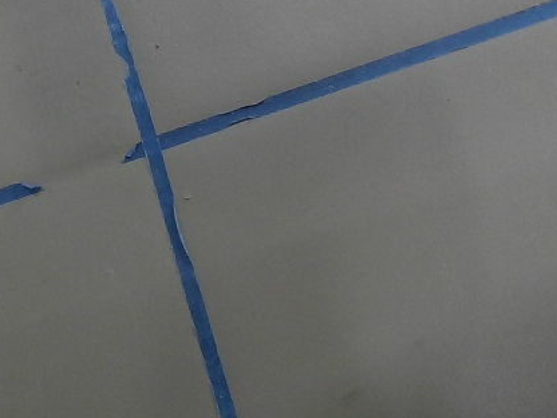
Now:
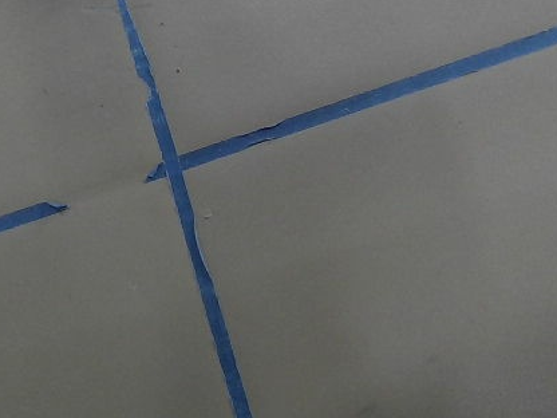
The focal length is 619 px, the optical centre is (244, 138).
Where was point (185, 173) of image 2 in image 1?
[164, 153]
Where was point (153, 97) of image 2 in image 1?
[131, 74]
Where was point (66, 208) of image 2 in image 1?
[40, 189]
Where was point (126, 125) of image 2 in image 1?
[103, 103]
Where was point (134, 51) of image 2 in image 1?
[111, 26]
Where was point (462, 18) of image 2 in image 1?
out of view
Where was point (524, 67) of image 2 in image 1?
[514, 43]
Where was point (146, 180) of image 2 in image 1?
[124, 160]
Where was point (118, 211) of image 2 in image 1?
[95, 192]
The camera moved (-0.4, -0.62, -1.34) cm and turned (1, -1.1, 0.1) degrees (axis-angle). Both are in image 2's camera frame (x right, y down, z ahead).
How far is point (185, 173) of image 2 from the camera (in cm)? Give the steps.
Match in image 1: (164, 153)
Lens distortion: small
Without the rotation = (164, 153) rotated by (-1, 1.1, -0.1) degrees = (176, 164)
Shift in x = 176 - 185 = -9 px, too small to triangulate
Depth ~ 38.7 cm
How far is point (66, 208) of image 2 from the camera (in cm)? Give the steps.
Match in image 1: (40, 189)
Lens distortion: small
Without the rotation = (40, 189) rotated by (-1, 1.1, -0.1) degrees = (53, 200)
Shift in x = 53 - 66 = -13 px
Pixels from centre = 53 - 244 = -191 px
Depth = (focal length * move right - pixels from centre * move ahead) / shift = (619 * (-0.4) - (-191) * (-1.34)) / (-13) = (-247.6 - 255.94) / (-13) = -503.54 / (-13) = 38.7 cm
